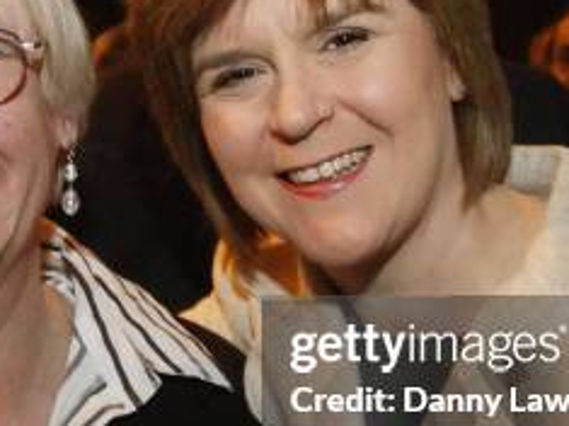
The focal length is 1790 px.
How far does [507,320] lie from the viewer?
6.56 ft

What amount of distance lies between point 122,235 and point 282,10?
3.42 ft

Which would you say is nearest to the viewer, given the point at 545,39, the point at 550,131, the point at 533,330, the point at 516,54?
the point at 533,330

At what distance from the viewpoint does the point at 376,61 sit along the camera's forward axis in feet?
6.53

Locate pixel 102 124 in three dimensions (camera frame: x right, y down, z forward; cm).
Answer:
(-31, -15, 307)

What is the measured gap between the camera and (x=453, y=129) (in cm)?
213

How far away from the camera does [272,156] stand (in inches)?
79.9

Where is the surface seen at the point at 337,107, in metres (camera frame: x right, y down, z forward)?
(0.06, -0.12, 1.98)

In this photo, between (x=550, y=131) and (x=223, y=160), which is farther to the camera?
(x=550, y=131)

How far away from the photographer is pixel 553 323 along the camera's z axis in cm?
197

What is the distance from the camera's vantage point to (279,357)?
2.19 metres

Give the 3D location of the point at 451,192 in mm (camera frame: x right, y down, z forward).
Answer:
(193, -24, 2105)

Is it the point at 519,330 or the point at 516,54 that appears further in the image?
the point at 516,54

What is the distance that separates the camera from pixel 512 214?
2.12 m

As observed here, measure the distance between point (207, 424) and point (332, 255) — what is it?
0.28 metres

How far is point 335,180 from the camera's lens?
6.60ft

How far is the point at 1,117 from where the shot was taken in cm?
195

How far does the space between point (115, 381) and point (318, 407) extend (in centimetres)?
24

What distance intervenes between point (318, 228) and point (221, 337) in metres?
0.36

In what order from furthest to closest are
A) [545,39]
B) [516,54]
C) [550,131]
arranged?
1. [516,54]
2. [545,39]
3. [550,131]

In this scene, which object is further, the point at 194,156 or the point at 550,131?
the point at 550,131

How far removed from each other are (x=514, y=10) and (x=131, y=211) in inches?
249

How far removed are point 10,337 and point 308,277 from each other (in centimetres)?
40
